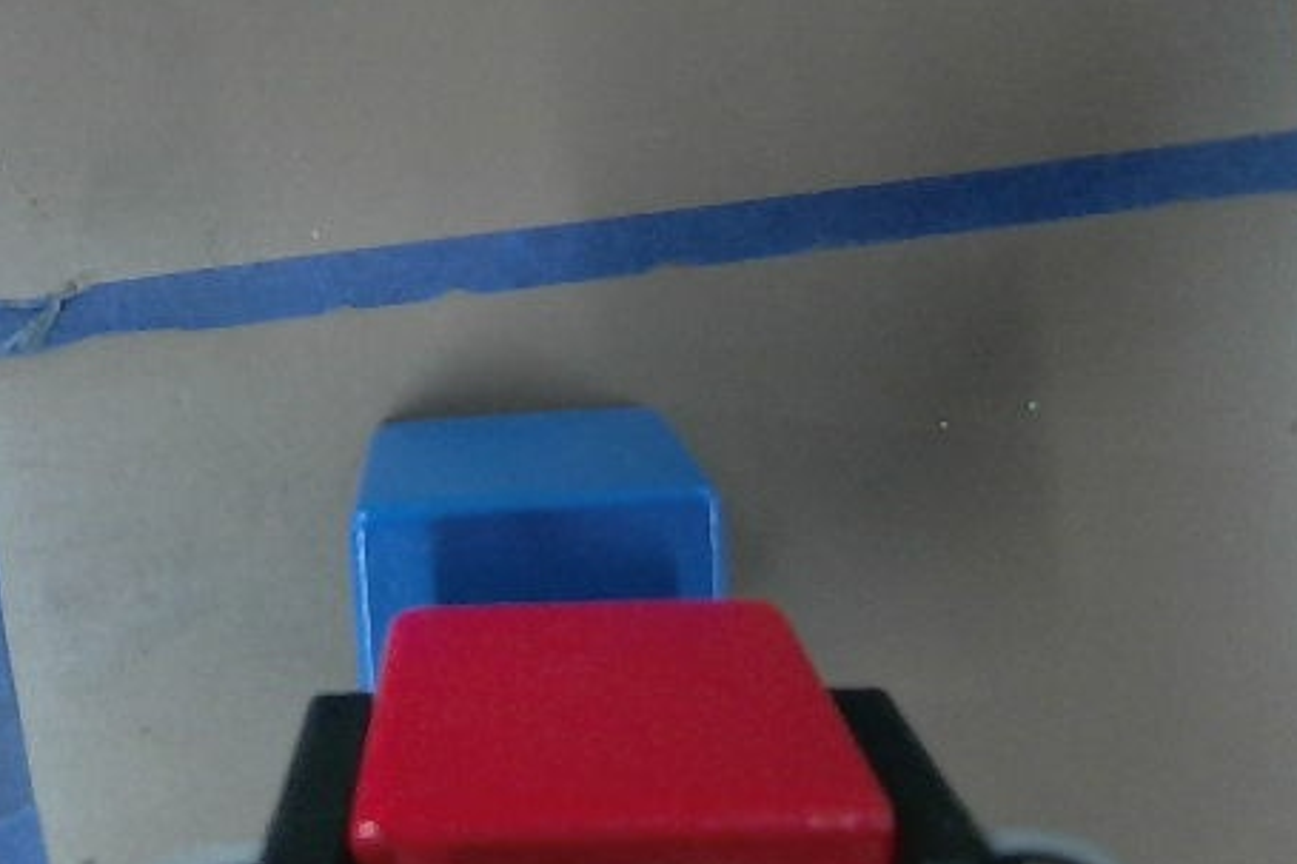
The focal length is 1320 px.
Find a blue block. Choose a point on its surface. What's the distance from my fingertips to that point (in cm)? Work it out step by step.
Where the fingertips would meet: at (599, 771), depth ≈ 16.0 cm
Blue block: at (537, 497), depth ≈ 17.7 cm
Ahead = object depth − fingertip depth = 17.7 − 16.0 = 1.7 cm
Right of the fingertips ≈ -0.7 cm
Down from the fingertips ≈ -3.0 cm
Distance = √(ahead² + right² + down²) = √(1.7² + (-0.7)² + (-3.0)²) = 3.5 cm
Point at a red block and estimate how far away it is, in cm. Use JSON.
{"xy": [625, 759], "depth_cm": 12.5}
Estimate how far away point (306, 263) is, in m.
0.218
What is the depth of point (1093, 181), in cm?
22.1
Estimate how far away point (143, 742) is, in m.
0.227
